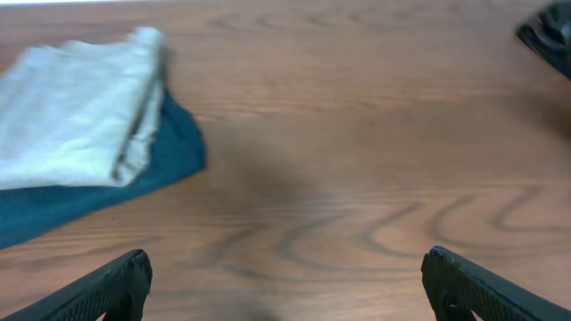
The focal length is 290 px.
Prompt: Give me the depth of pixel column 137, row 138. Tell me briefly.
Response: Roughly 14.8 inches.

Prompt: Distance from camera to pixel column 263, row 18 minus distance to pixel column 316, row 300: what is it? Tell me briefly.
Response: 10.2 inches behind.

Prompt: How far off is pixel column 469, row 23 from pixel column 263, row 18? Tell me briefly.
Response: My estimate is 17.9 inches.

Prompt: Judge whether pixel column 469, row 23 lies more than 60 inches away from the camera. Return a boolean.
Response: False

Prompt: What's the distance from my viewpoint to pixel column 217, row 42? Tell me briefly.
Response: Maybe 22.2 inches.

